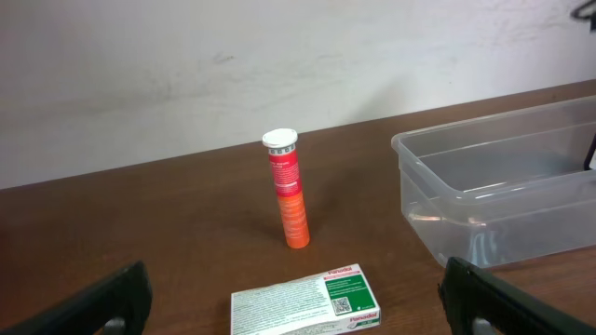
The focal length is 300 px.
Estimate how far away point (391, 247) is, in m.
0.33
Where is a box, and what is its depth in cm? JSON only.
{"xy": [512, 153], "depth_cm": 37.2}
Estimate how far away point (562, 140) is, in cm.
37.2
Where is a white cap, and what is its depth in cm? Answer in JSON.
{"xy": [280, 138], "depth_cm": 28.4}
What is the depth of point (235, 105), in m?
0.60
